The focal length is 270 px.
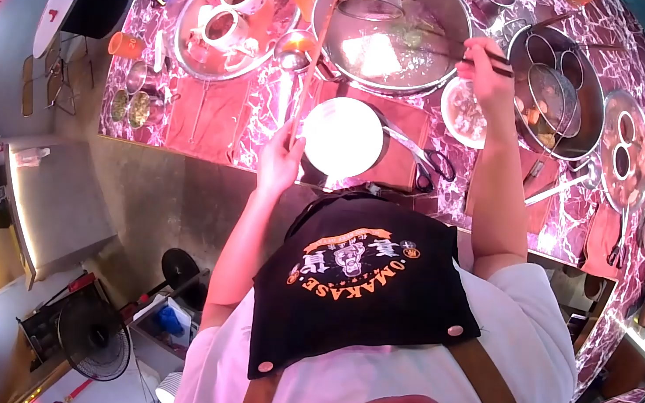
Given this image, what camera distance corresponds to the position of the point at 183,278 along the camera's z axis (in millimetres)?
1788

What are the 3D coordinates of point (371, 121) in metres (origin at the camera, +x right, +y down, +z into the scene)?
(0.104, -0.174, 0.557)

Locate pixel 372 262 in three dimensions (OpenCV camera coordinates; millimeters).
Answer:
(58, 71, 302)

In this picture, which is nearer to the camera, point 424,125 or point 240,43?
point 424,125

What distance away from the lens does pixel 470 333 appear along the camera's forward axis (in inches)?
7.51

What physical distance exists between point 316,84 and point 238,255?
43.8cm

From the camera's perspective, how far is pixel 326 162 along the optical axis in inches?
25.21

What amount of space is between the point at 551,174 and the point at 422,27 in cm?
54.0

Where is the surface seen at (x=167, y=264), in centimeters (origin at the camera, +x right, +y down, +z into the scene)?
(-123.1, 48.5, 182.8)

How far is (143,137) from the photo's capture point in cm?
75.8

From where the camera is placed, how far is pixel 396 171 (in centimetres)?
62.3

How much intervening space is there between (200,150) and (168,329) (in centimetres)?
115.0

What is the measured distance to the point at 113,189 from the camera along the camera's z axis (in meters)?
1.83

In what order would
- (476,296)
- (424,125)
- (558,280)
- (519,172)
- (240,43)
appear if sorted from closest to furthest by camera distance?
(476,296), (519,172), (424,125), (240,43), (558,280)

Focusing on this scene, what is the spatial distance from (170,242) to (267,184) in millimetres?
1744

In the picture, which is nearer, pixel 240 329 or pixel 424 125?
pixel 240 329

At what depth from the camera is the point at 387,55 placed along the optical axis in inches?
24.78

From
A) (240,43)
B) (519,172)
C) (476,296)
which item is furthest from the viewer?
(240,43)

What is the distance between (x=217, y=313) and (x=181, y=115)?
596mm

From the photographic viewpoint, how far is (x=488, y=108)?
0.30 m

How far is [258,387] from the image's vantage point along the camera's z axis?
0.20 m

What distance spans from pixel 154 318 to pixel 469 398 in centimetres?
162.4
